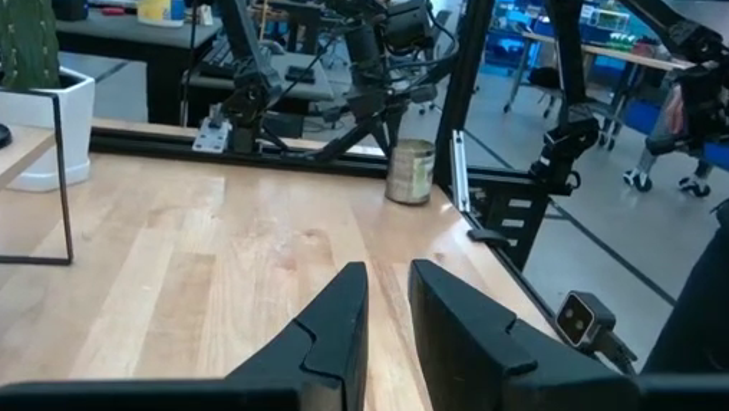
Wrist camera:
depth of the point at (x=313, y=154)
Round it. 83 centimetres.
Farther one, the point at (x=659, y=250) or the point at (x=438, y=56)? The point at (x=659, y=250).
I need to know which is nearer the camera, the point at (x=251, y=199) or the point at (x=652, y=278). The point at (x=251, y=199).
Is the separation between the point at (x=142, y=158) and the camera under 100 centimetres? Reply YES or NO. YES.
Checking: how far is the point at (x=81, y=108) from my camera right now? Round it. 59 centimetres.
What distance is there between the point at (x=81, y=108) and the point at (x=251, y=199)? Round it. 26 centimetres.
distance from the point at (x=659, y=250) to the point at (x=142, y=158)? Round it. 300 centimetres.
